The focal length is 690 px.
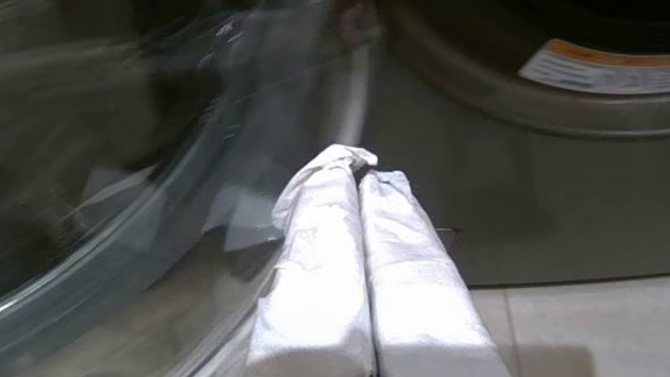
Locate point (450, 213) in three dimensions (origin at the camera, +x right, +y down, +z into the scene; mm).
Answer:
(109, 25, 675)

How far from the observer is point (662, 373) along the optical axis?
77.7 cm

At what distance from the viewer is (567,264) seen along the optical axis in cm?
77.8

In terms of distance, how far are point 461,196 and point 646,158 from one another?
161mm

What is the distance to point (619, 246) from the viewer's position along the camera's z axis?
2.486ft

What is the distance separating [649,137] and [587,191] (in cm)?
8.3

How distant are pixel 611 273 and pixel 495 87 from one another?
36.0 centimetres

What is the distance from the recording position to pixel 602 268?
0.80 m

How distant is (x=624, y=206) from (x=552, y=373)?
20.7 cm

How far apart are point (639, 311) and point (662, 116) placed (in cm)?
31.6

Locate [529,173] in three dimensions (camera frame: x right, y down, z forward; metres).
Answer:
(0.170, -0.012, 0.628)

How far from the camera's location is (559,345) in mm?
788

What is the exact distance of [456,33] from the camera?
529 mm

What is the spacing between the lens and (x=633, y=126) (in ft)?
1.94

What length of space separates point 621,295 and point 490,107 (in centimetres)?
39.7

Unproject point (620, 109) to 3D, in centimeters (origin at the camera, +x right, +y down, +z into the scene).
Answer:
(23.4, -6.4, 59.1)

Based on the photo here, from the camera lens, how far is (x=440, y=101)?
542 mm

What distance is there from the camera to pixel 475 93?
54.9cm
